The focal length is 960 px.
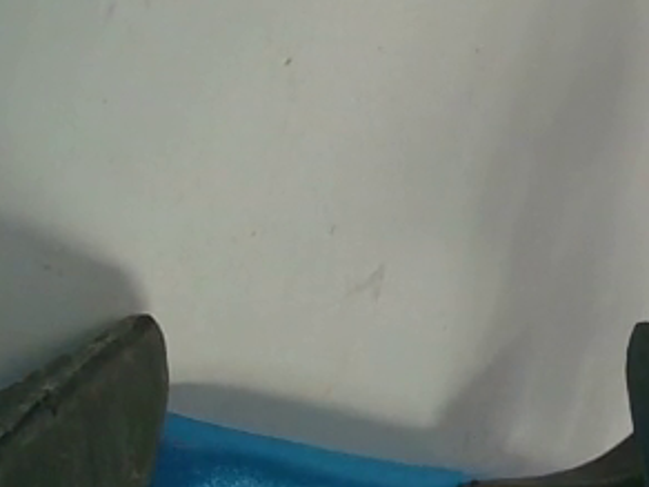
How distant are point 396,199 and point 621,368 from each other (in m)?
0.35

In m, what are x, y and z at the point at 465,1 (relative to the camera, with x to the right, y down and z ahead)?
(0.033, -0.057, 0.221)

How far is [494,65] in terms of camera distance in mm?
249

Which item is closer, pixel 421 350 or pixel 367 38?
pixel 367 38

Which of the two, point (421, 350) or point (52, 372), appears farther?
point (421, 350)

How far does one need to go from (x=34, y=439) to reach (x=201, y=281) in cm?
6.3

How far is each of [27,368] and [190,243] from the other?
0.03 m

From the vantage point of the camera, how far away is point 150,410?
0.15 meters

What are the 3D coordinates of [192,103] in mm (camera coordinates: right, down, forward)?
(-20, -21, 147)

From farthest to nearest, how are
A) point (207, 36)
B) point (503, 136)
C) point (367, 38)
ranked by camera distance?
point (503, 136) → point (367, 38) → point (207, 36)

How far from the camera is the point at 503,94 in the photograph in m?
0.26

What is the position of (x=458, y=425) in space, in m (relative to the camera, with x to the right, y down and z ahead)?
(0.043, 0.058, 0.302)

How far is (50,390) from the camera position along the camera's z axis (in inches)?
4.38

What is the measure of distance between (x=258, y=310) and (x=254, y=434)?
2.6cm

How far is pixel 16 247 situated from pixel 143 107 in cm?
2.7

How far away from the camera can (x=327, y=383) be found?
0.21 m

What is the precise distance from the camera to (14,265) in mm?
126

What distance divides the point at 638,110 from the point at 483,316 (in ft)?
0.52

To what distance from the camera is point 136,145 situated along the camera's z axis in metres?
0.14

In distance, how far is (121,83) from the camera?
13.3 cm

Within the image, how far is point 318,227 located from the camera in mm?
191

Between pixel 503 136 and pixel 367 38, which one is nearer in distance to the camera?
pixel 367 38

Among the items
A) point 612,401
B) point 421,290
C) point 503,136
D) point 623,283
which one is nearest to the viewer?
point 421,290
